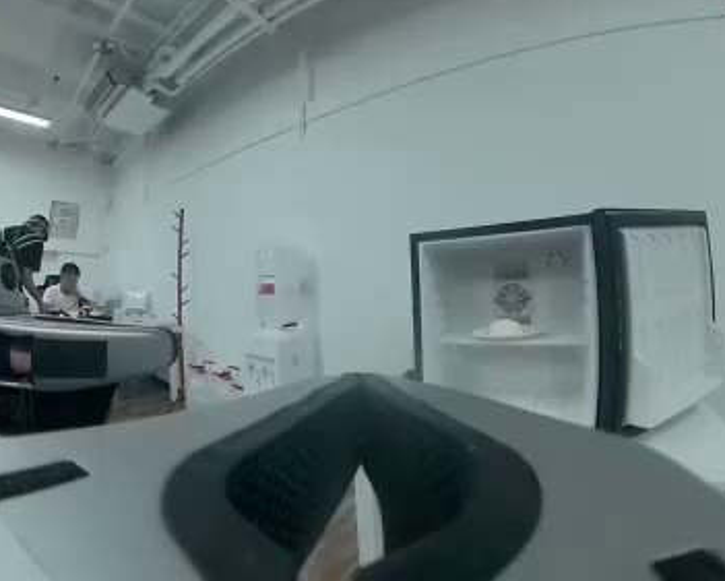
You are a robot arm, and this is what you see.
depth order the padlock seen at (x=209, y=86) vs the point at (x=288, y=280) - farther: no padlock in view
nearer of the point at (x=414, y=228) and the fridge seen at (x=538, y=309): the fridge seen at (x=538, y=309)
which nearer the point at (x=604, y=292) vs the point at (x=259, y=100): the point at (x=604, y=292)
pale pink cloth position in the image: not visible
